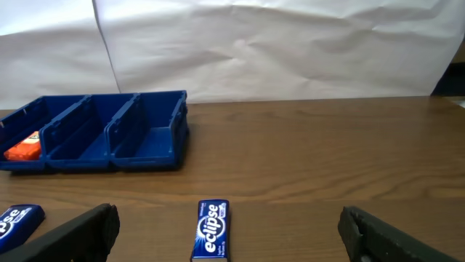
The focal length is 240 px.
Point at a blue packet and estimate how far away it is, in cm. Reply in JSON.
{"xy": [211, 251], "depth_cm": 22.4}
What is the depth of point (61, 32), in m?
0.508
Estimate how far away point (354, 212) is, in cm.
9.1
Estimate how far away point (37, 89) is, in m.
0.581
